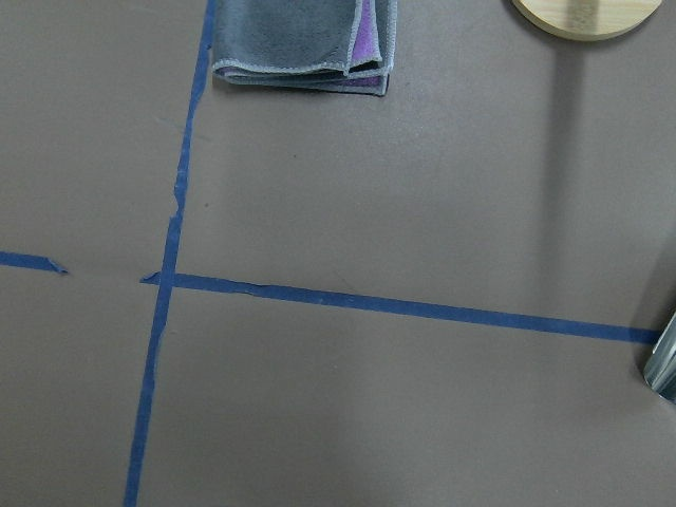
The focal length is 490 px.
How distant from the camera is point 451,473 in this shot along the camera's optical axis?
13.19 inches

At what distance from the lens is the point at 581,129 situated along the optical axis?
14.06 inches

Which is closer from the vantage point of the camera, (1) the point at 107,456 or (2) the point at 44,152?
(1) the point at 107,456

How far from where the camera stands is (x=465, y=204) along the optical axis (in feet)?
1.16

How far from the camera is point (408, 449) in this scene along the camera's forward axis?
1.108 ft

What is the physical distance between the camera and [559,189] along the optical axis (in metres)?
0.35

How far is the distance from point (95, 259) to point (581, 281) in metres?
0.35

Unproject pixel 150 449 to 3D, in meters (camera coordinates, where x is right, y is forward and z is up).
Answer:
(-0.133, 0.343, -0.139)

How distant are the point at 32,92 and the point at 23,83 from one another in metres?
0.01

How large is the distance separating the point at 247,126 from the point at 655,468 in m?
0.38

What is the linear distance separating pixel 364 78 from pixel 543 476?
12.13 inches

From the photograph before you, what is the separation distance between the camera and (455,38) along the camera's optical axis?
0.37m

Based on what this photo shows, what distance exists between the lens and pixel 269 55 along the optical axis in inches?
14.08

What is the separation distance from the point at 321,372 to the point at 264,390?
4.2 cm

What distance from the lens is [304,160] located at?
1.186 feet

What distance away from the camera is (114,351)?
1.153 ft

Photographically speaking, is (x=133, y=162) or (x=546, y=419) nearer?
(x=546, y=419)

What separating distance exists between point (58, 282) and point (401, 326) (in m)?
0.25

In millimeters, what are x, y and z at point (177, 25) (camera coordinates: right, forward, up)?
(-124, 376, 174)

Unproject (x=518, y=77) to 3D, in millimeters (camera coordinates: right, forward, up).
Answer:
(133, 362, 129)
